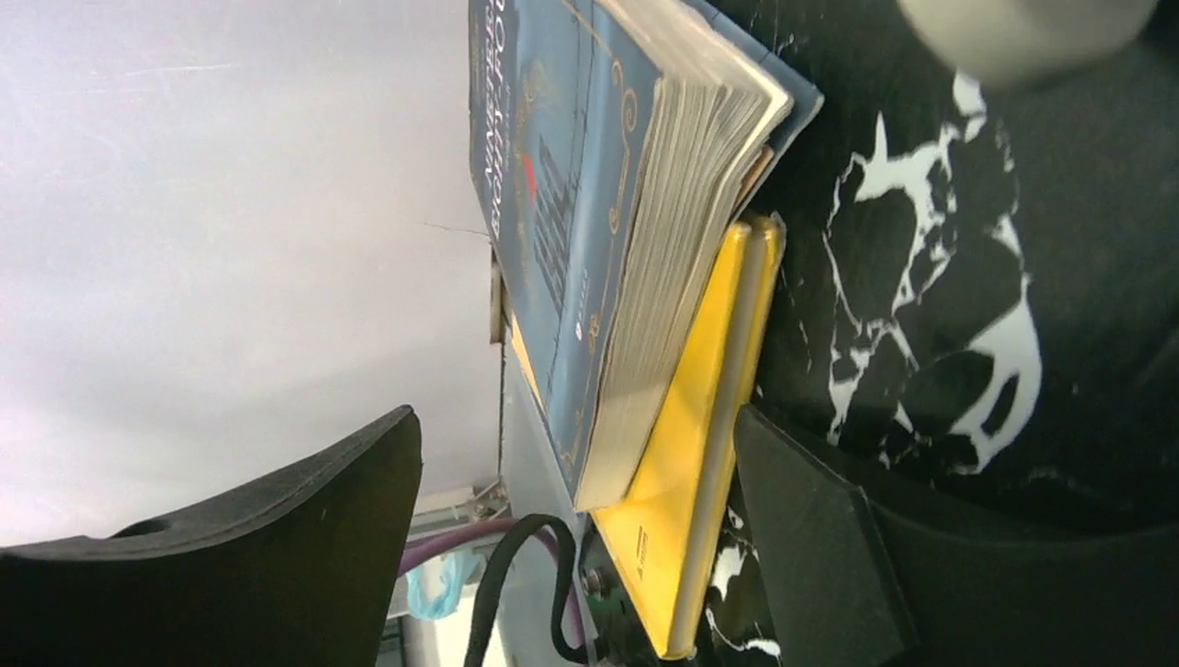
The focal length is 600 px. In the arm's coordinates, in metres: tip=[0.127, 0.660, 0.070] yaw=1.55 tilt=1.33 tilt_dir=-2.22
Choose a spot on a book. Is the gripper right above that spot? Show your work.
Book: pixel (661, 527)
Spot straight below the gripper: (679, 396)
Gap right in the picture ≈ -0.013 m
Gap up in the picture ≈ -0.047 m
Picture right, in the arm's axes = (cos(yaw), sin(yaw)) = (cos(1.55), sin(1.55)) = (0.021, 1.000)
Picture up, in the arm's axes = (-sin(yaw), cos(yaw)) = (-1.000, 0.021)
Move = gap right × picture right + gap up × picture up = -0.013 × (0.021, 1.000) + (-0.047) × (-1.000, 0.021) = (0.047, -0.014) m
Target = tip + move = (0.127, 0.660) + (0.047, -0.014) = (0.174, 0.646) m
Distance to move = √(0.047² + (-0.014)²) = 0.049 m
Lined up (within 0.02 m)? 0.049 ≥ 0.02, so no
